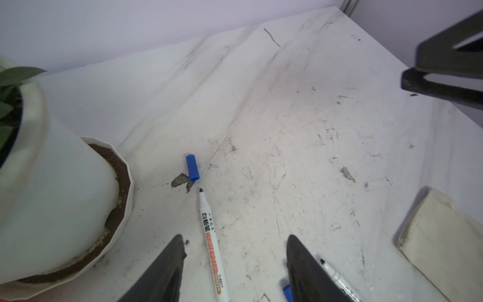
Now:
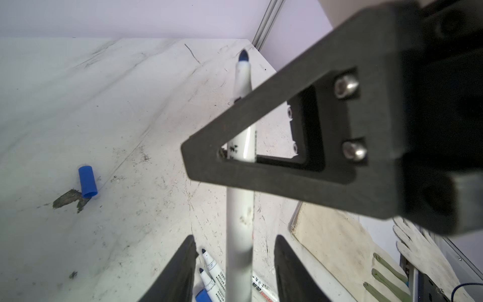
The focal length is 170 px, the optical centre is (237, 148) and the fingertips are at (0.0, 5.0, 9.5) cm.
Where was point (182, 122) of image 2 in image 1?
[264, 112]
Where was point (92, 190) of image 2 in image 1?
[196, 175]
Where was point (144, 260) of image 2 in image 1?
[236, 243]
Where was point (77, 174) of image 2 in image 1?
[184, 161]
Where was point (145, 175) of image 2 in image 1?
[234, 165]
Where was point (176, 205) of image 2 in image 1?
[262, 196]
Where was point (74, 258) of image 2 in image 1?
[186, 229]
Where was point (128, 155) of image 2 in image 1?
[219, 146]
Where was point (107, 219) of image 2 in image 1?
[206, 201]
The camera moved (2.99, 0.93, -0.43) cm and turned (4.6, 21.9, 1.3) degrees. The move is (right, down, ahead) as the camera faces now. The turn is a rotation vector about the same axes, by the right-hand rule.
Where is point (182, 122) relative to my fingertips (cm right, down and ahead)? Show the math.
Match in image 1: (264, 112)
Lens distortion: small
With the camera's turn undone = (264, 112) rotated by (-4.6, -21.9, -1.3) degrees = (198, 126)
Parallax in x = 198 - 182 = 16 px
Pixels from centre = 198 - 237 = -39 px
Depth = (focal length · move right - pixels from centre · move ahead) / parallax = (170 · 2.99 - (-39) · (-0.43)) / 16 = (508.3 - 16.77) / 16 = 491.53 / 16 = 30.7 cm
Right of the camera ≈ -10.0 cm
Down from the camera ≈ -4.4 cm
From the fingertips = (right, down, depth) - fingertips = (-10.0, -4.4, 30.7) - (0.0, 5.0, 9.5) = (-10.0, -9.4, 21.2) cm
Between the fingers? no
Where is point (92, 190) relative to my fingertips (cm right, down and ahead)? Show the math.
Match in image 1: (196, 175)
Lens distortion: small
With the camera's turn undone = (196, 175) rotated by (-4.6, -21.9, -1.3) degrees = (115, 198)
Parallax in x = 115 - 92 = 23 px
Pixels from centre = 115 - 237 = -122 px
Depth = (focal length · move right - pixels from centre · move ahead) / parallax = (170 · 2.99 - (-122) · (-0.43)) / 23 = (508.3 - 52.46) / 23 = 455.84 / 23 = 19.8 cm
Right of the camera ≈ -17.0 cm
Down from the camera ≈ 4.6 cm
From the fingertips = (right, down, depth) - fingertips = (-17.0, 4.6, 19.8) - (0.0, 5.0, 9.5) = (-17.0, -0.4, 10.3) cm
Between the fingers? no
